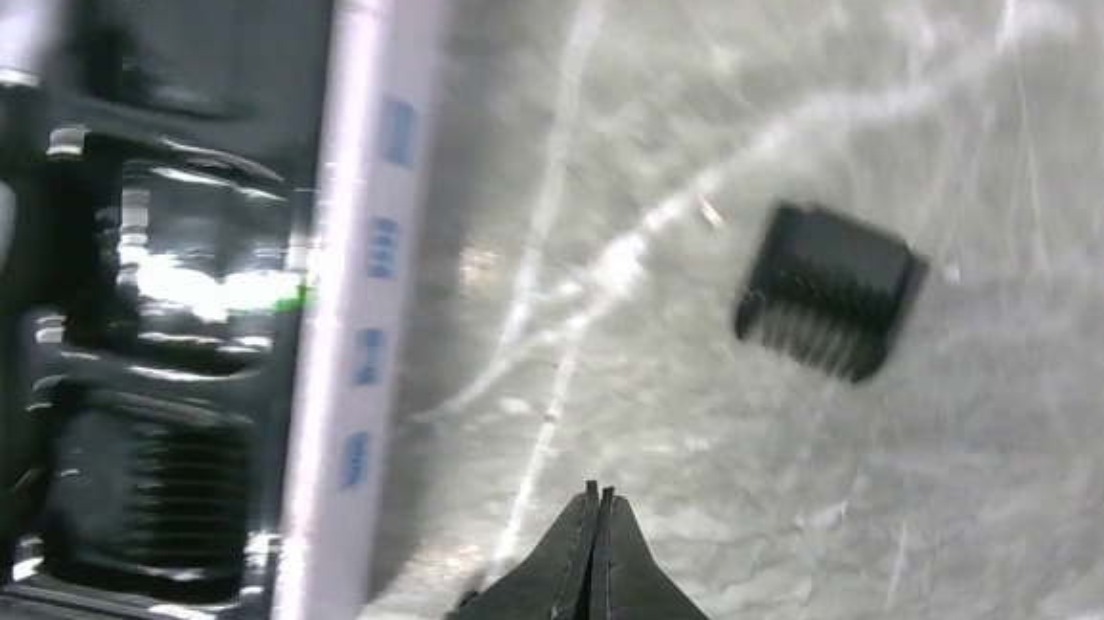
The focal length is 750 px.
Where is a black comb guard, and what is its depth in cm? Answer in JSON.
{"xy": [831, 287], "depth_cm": 22.2}
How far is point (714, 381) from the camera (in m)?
0.236
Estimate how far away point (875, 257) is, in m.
0.219
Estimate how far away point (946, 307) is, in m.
0.232
